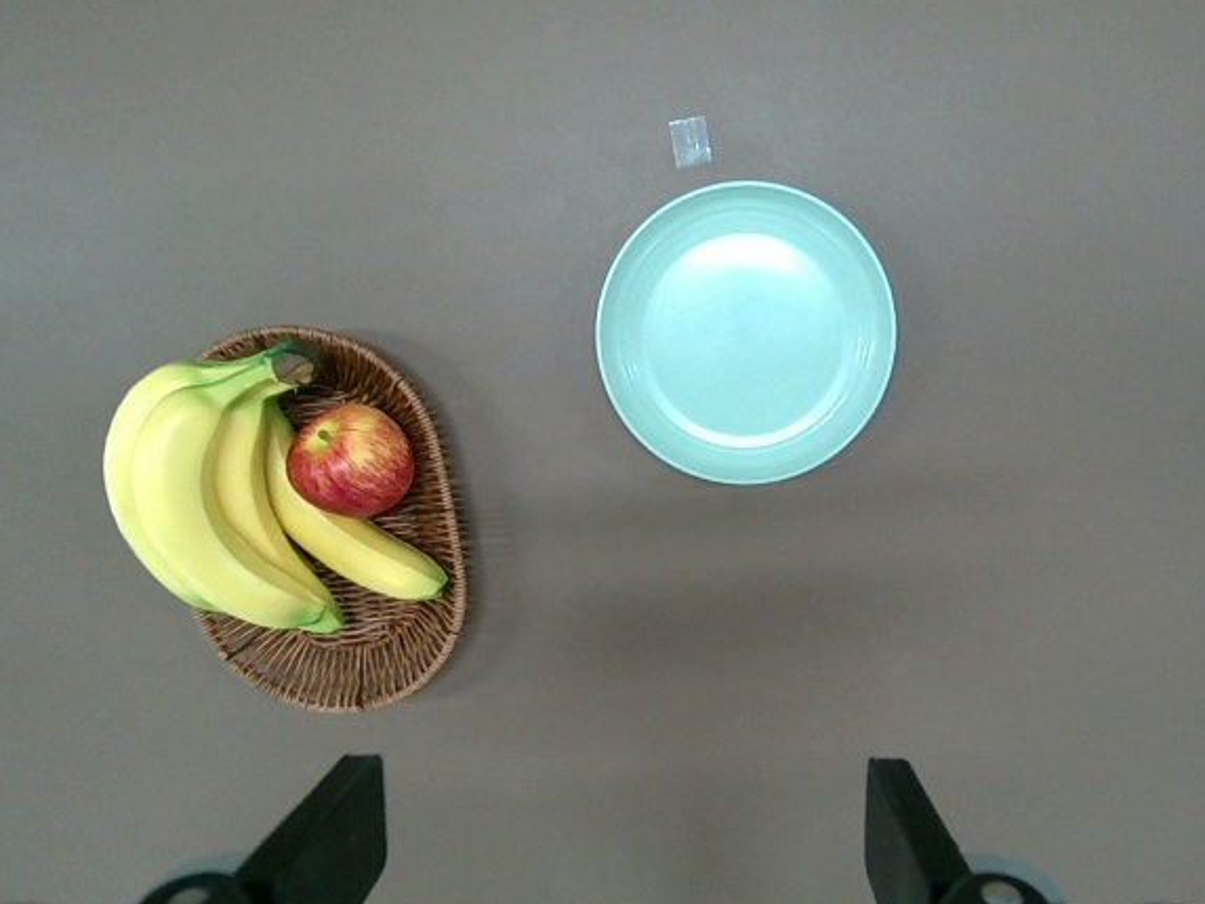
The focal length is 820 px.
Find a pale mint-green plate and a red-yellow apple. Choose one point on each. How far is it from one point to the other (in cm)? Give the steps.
Pale mint-green plate: pixel (745, 333), depth ~ 55.2 cm
Red-yellow apple: pixel (348, 463), depth ~ 51.3 cm
Offset in the image plane ~ 26.9 cm
Depth offset = 55.2 - 51.3 = 3.9 cm
Total distance = sqrt(offset in the image plane**2 + depth offset**2) = sqrt(26.9**2 + 3.9**2) = 27.2 cm
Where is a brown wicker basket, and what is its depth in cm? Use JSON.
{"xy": [390, 646], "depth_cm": 60.1}
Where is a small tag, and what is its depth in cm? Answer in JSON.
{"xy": [688, 133], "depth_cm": 53.4}
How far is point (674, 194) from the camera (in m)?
0.542
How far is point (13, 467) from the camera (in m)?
0.597
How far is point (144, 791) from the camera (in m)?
0.646
